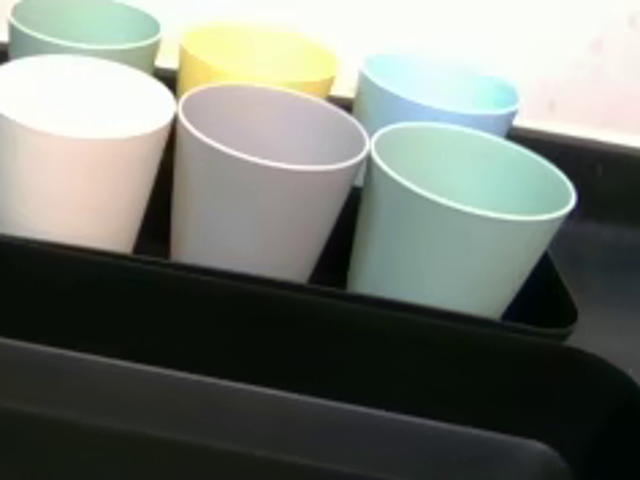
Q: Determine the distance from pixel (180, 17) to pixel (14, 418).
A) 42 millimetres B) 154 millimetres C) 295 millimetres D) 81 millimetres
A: C
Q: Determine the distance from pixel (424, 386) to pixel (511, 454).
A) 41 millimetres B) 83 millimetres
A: A
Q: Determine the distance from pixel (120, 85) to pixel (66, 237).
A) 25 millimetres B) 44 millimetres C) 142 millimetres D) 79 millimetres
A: D
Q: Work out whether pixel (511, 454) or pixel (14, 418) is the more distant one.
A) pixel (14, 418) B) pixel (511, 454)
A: B
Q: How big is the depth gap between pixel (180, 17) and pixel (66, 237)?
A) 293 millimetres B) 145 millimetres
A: B
